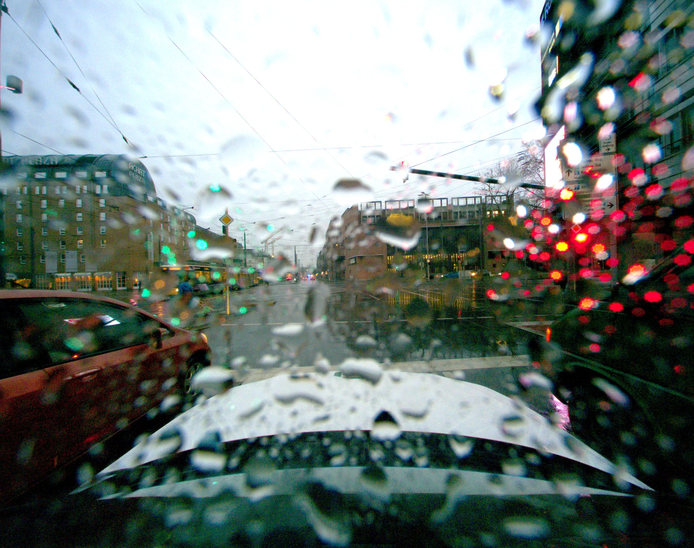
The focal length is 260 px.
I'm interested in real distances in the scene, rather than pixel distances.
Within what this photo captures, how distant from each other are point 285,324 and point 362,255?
5987 centimetres

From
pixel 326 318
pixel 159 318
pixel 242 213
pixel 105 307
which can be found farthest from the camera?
pixel 242 213

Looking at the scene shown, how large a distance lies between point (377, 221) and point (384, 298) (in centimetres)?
1959

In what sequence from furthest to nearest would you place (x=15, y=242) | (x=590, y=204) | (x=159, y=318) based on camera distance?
(x=590, y=204)
(x=15, y=242)
(x=159, y=318)

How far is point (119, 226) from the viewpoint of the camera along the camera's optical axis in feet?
174

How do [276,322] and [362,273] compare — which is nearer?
[276,322]

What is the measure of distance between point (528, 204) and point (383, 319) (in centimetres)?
1060

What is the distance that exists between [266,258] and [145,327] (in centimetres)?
911

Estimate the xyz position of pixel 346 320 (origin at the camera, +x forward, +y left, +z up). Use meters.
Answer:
(8.49, 0.16, -1.55)

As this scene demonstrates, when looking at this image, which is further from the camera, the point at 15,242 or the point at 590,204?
the point at 590,204

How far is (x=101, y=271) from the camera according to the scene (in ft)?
174

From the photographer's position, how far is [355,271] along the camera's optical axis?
69940 mm

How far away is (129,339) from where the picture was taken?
2564 mm

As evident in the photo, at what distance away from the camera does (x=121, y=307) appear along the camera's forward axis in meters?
2.42

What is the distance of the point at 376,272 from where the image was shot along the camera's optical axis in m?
67.0

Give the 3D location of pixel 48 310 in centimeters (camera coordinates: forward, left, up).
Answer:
(192, 224, -27)

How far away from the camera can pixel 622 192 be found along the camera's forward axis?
11.6m

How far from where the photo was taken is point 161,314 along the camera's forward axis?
276 centimetres

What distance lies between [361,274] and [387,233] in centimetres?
1266

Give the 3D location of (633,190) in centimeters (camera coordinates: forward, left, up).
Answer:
(1142, -1236, 354)

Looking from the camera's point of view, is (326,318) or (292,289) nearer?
(326,318)

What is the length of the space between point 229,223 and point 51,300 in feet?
32.1

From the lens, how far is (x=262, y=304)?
14073mm
